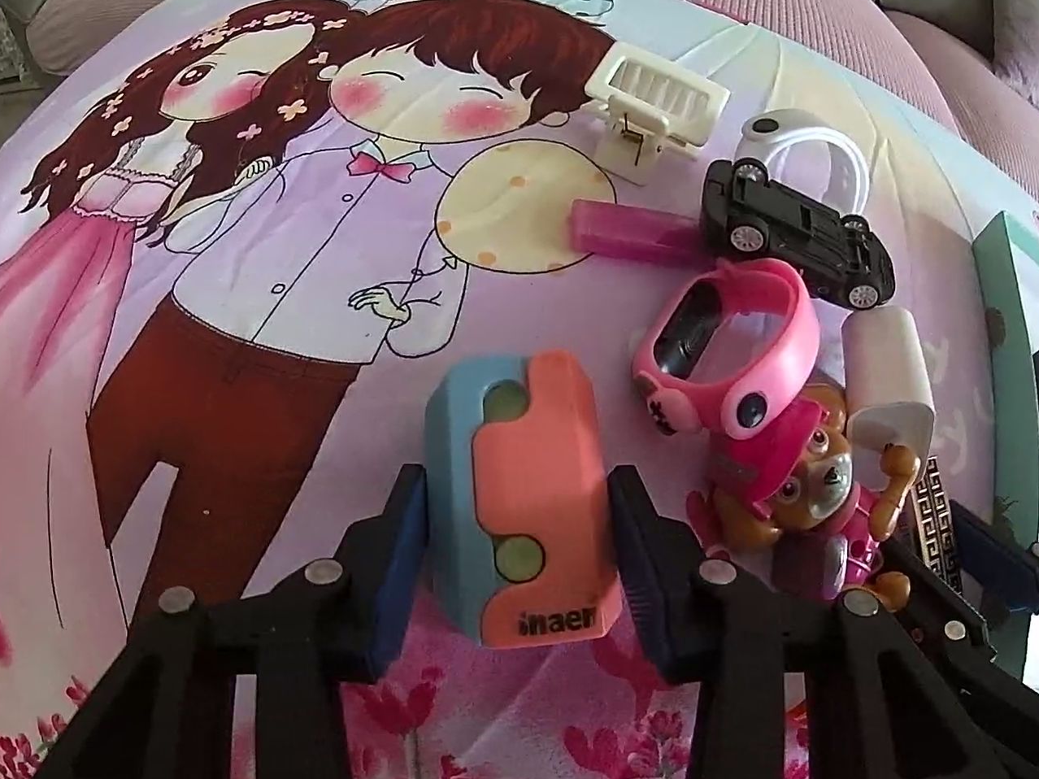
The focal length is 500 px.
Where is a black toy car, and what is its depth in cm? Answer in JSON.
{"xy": [800, 230], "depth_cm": 13.1}
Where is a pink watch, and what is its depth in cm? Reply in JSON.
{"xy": [727, 337], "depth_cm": 15.2}
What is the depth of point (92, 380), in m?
0.12
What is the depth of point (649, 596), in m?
0.08
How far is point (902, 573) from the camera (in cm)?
9.9
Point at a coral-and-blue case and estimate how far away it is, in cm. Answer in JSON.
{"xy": [529, 498], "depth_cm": 10.6}
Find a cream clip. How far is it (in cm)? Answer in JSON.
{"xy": [659, 105], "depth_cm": 17.2}
